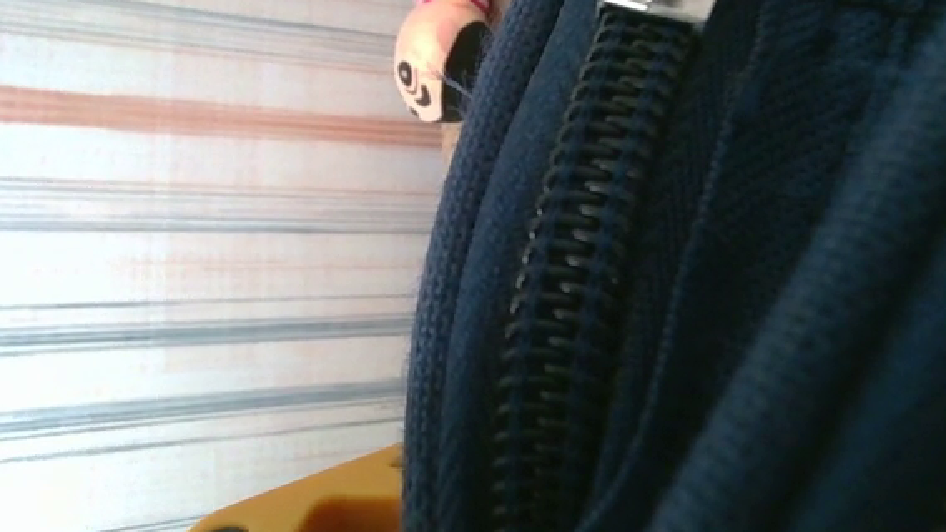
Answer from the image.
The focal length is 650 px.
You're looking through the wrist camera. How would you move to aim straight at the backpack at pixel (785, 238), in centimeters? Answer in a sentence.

For a straight-on approach to the backpack at pixel (785, 238), shift the end effector 3.1 cm right and 3.7 cm up.

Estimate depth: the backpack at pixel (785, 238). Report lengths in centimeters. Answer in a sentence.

Seen from the camera, the backpack at pixel (785, 238) lies at a depth of 7.9 cm.

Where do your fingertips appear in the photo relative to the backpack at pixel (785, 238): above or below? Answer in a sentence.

In the photo, the fingertips are below the backpack at pixel (785, 238).

